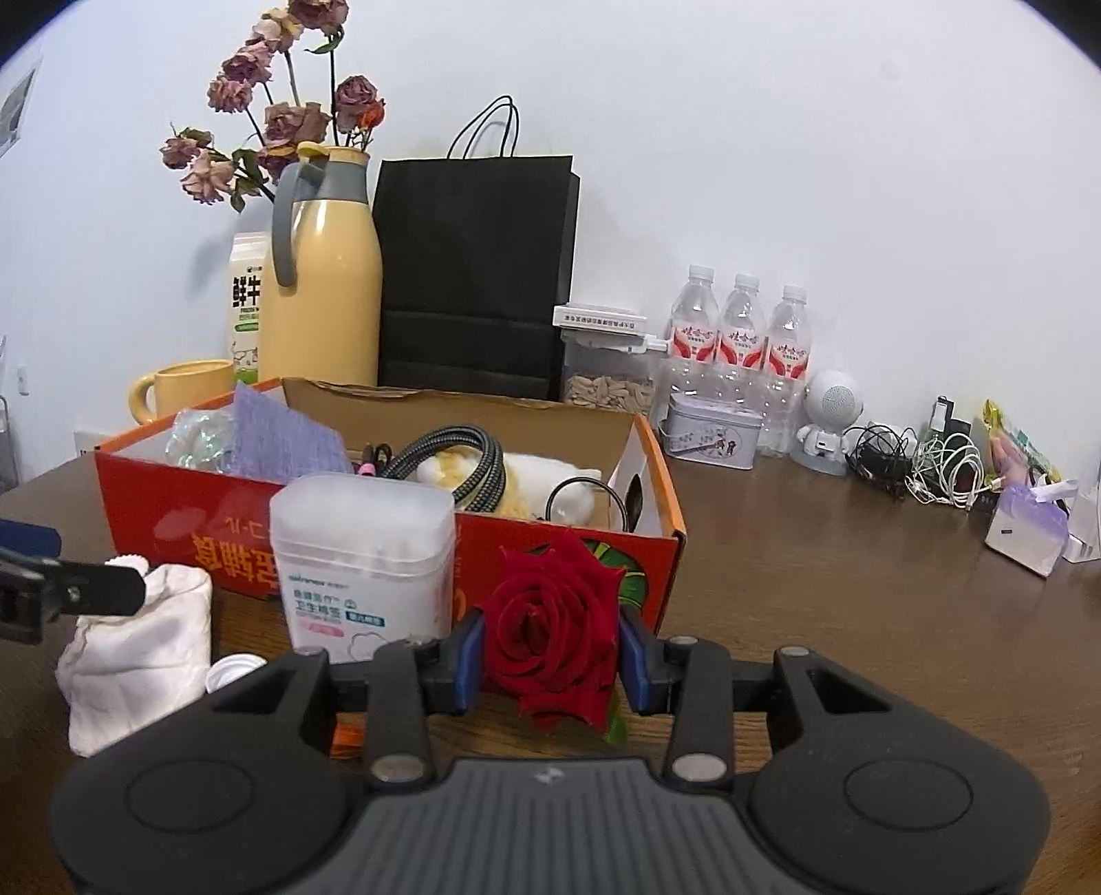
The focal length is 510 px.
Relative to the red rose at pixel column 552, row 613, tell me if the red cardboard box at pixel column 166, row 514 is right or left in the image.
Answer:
left
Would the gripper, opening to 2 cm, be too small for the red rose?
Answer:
yes
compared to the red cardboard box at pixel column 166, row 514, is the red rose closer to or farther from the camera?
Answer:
closer
